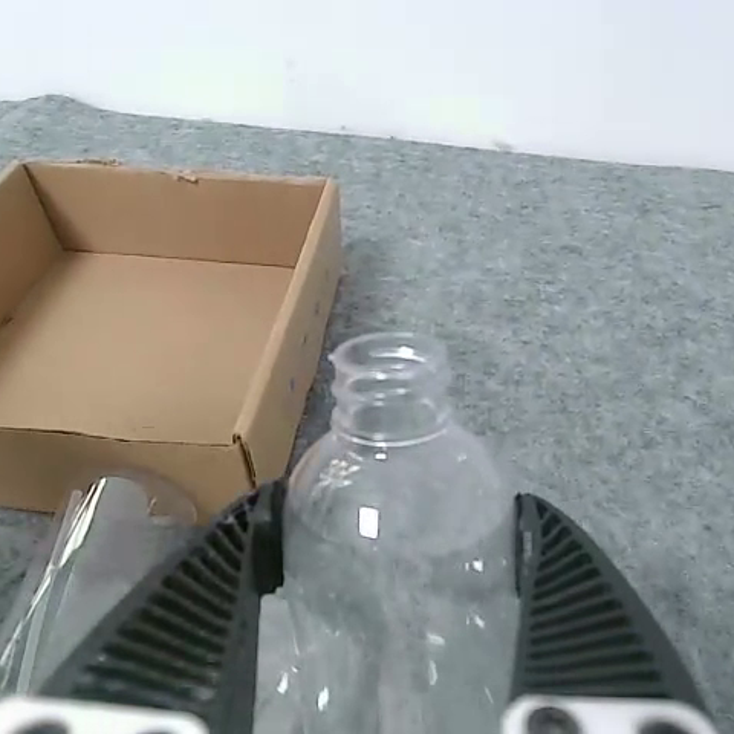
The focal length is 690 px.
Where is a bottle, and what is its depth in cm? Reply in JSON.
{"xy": [399, 592], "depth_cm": 12.3}
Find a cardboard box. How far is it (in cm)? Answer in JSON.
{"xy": [107, 317], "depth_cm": 32.7}
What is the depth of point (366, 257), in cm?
36.0
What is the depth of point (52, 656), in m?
0.216
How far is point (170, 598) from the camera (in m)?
0.097
